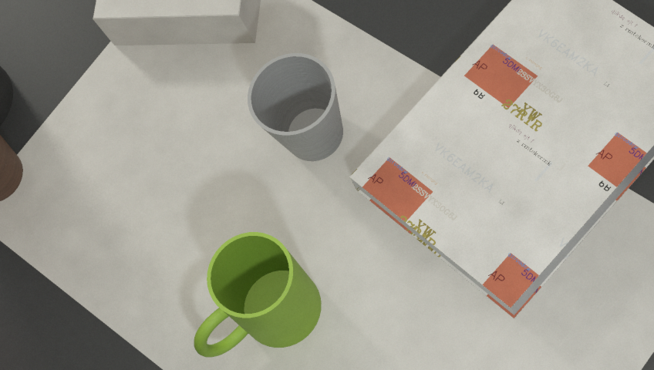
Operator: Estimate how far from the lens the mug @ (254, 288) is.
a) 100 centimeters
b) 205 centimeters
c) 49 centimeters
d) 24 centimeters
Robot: a
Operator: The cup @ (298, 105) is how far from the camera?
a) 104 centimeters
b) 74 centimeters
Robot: a
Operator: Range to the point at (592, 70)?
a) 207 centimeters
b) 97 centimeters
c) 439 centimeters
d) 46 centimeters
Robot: b
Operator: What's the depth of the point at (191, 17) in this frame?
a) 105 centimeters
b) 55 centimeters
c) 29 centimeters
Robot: a
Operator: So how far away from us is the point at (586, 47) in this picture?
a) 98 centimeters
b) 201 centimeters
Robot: a
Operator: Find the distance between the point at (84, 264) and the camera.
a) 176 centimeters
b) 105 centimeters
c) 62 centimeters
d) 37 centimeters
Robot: b
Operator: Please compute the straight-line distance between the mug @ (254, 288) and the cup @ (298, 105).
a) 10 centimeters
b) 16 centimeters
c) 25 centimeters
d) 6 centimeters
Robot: b
